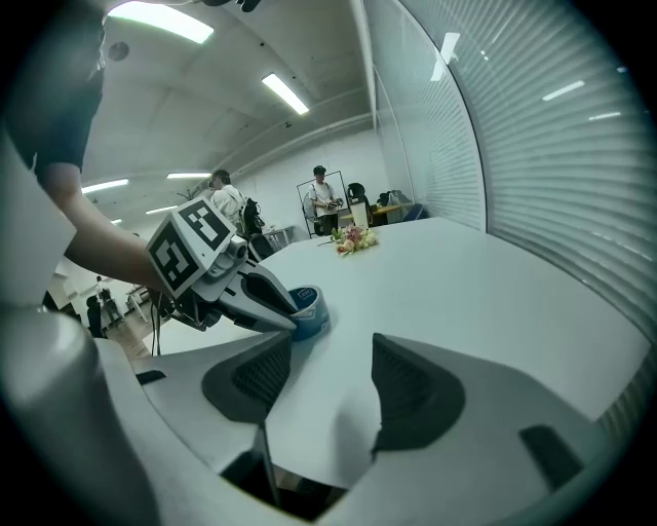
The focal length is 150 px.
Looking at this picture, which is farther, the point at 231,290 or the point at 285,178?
the point at 285,178

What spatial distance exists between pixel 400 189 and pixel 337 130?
8.737ft

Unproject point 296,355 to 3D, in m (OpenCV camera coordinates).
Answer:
(-0.045, 0.126, 0.184)

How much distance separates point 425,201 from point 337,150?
3.252 meters

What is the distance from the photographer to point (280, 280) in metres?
0.465

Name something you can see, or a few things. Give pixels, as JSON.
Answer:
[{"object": "roll", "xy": [309, 306]}]

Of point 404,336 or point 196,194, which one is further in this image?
point 196,194

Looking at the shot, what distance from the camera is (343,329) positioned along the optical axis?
0.213 meters

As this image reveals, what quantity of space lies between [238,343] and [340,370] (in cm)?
12.9

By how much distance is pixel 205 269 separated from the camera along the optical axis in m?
0.116

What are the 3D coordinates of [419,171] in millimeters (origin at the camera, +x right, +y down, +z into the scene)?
(668, -671, 982)

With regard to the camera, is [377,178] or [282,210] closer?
[377,178]

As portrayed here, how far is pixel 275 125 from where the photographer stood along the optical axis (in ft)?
8.549

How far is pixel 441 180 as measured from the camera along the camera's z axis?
66.1 centimetres

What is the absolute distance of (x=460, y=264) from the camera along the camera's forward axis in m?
0.277

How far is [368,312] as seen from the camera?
23.3 cm

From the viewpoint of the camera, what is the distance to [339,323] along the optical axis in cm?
22.8

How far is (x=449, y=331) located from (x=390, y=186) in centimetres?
346.2
